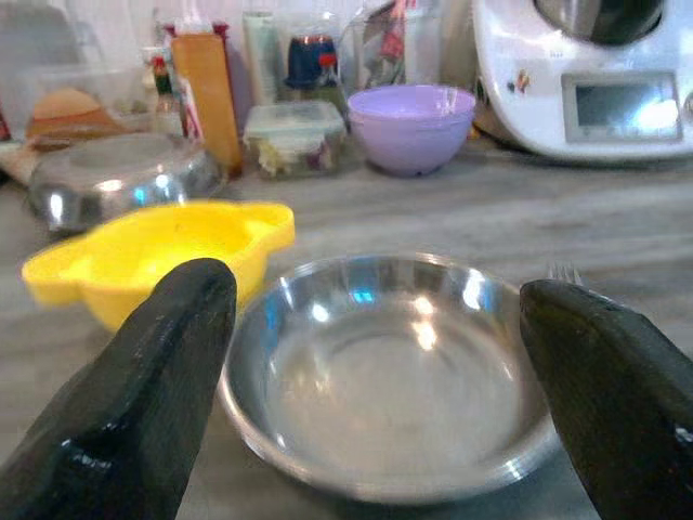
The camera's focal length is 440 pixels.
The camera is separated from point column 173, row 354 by seven centimetres.
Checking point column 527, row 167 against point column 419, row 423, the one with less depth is point column 419, row 423.
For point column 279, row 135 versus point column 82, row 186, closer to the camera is point column 82, row 186.
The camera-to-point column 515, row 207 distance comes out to forty-one centimetres.
